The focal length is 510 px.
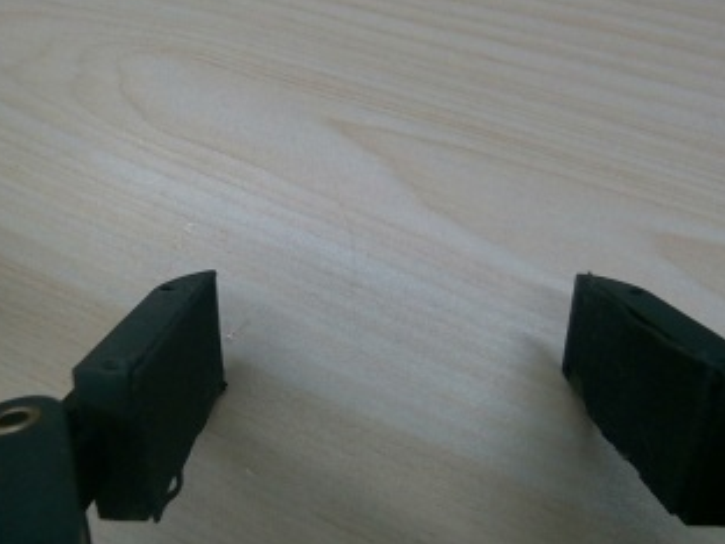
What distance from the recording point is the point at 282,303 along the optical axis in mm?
138

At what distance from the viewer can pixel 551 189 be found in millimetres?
150

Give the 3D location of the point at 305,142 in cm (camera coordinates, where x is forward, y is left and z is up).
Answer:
(15.8, 1.8, 4.1)

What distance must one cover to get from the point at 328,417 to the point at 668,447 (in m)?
0.076

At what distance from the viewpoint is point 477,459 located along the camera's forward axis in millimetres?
123

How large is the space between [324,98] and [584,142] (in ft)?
0.271

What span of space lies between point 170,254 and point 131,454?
0.087 meters

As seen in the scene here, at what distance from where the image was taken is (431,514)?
11.8cm

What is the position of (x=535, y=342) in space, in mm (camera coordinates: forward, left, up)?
(133, -45, -19)

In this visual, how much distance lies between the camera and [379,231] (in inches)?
5.75

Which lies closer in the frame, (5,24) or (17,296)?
(17,296)

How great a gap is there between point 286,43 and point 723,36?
0.475ft

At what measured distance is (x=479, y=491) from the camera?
120 millimetres

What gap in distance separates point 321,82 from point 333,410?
106mm

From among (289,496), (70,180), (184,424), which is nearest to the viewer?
(184,424)

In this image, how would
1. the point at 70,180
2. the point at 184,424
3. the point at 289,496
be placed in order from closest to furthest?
the point at 184,424
the point at 289,496
the point at 70,180

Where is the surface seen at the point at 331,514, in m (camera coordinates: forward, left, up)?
(0.118, 0.007, -0.057)

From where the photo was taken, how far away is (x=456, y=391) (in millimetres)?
129

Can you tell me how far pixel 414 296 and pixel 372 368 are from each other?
0.075ft

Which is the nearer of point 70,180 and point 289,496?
point 289,496

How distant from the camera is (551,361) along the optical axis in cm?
13.1

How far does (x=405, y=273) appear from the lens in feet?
0.462
